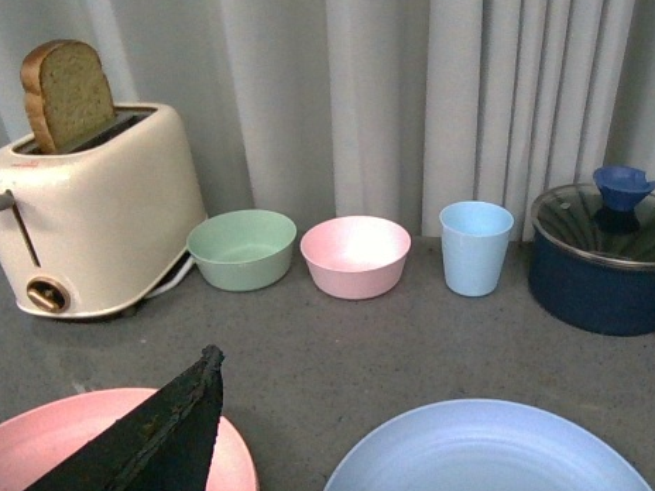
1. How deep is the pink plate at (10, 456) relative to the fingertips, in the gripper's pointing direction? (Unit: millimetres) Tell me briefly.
Estimated 186 mm.
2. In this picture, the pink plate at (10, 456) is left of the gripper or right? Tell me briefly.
Left, no doubt.
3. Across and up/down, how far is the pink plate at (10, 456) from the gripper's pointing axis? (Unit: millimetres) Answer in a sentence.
Move the gripper 283 mm left and 250 mm down.
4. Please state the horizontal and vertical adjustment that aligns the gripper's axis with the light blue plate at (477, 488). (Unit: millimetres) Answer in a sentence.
Move 43 mm right and 271 mm down.
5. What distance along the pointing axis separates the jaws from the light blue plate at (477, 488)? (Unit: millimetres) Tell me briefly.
178 mm ahead.
